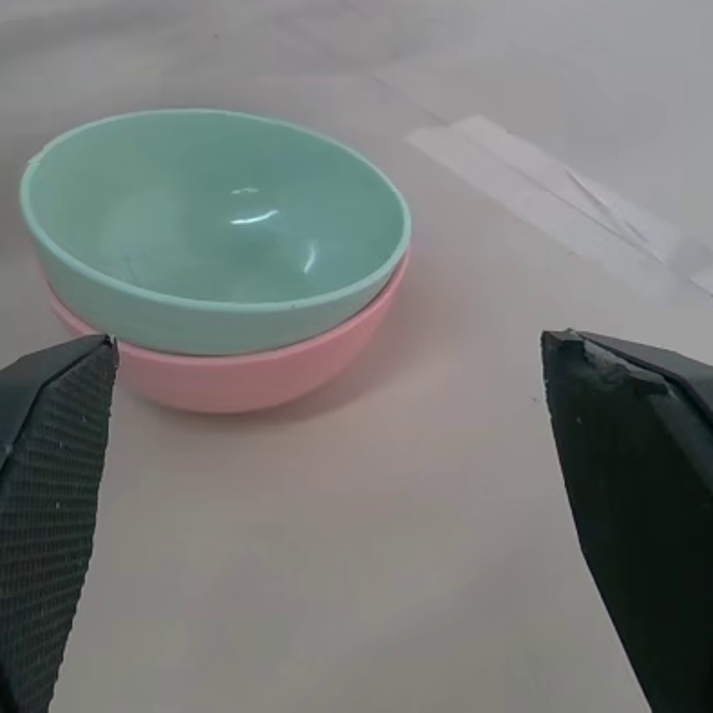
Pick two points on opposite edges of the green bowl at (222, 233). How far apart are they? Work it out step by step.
Actual span ≈ 13.0 cm
Edge pixels: (31, 233), (409, 233)
Span in pixels = 409 - 31 = 378 px
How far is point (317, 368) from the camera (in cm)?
24.0
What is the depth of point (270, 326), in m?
0.217
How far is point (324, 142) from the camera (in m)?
0.304
